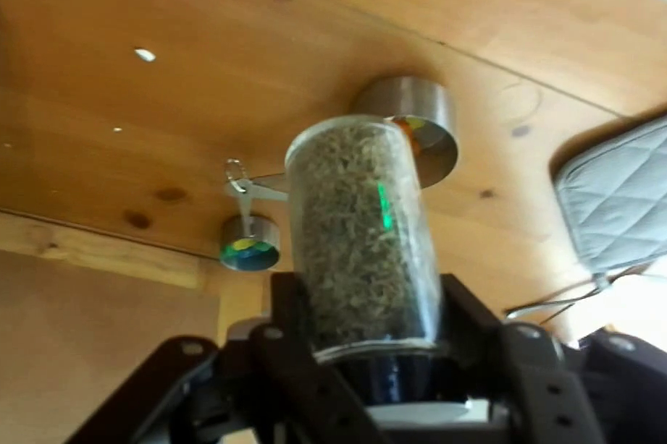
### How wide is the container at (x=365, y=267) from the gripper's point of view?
40 mm

